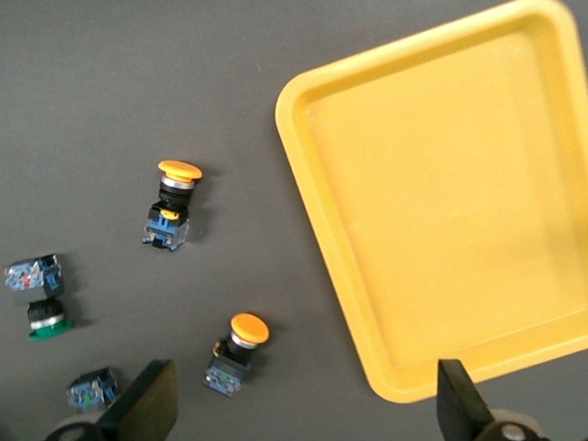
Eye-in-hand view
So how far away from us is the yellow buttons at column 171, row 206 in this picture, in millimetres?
416 millimetres
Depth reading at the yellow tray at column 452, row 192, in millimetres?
418 millimetres
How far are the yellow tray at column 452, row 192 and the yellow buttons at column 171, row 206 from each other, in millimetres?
264 millimetres
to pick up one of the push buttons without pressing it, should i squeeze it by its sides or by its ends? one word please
sides
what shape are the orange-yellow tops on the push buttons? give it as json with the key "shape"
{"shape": "round"}
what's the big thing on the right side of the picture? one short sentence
it's a yellow tray with a raised rim.
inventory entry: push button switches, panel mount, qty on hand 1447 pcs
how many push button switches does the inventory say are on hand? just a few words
1447 pcs on hand
